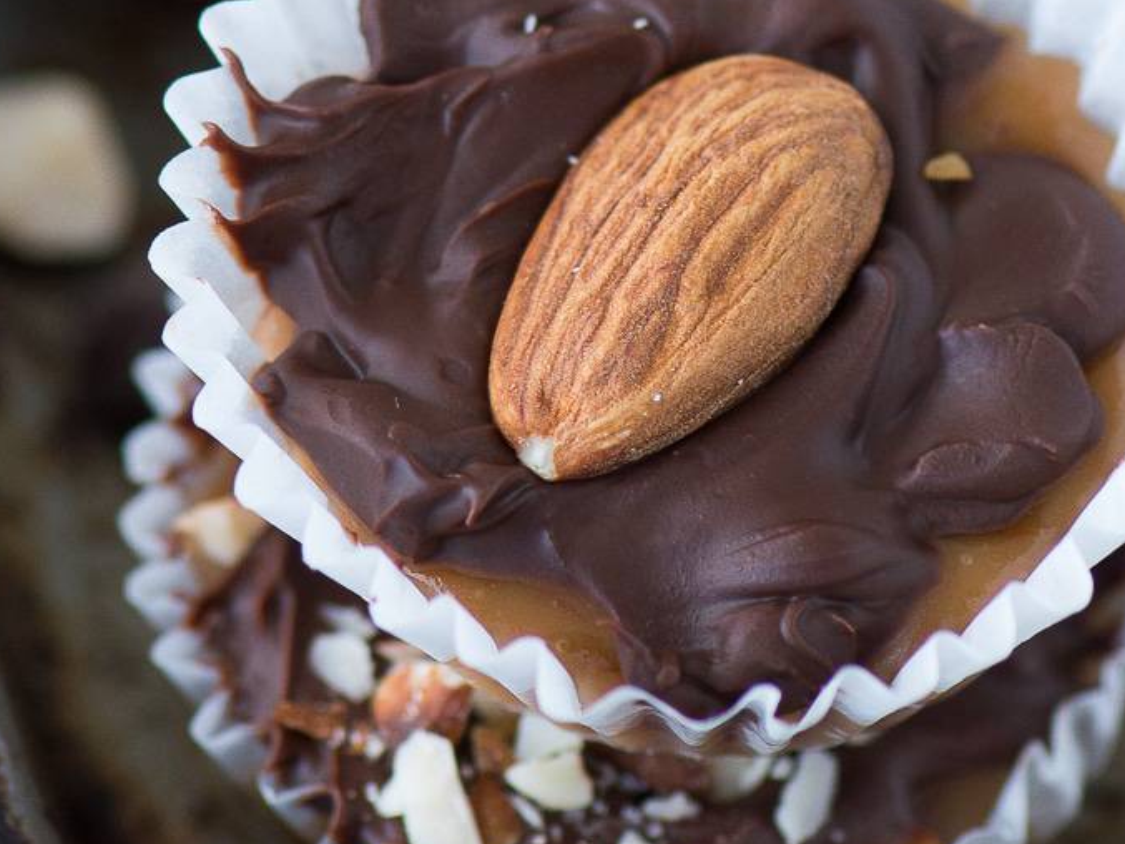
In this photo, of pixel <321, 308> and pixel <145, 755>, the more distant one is pixel <145, 755>.
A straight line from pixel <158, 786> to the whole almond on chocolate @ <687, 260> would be 57 mm long.
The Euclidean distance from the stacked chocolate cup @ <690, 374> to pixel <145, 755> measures 56 mm.
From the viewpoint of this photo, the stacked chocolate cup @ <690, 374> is 205 mm away.
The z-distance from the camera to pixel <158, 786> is 247 mm.
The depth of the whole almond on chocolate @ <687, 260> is 206 mm.
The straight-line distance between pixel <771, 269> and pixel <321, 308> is 19 mm.
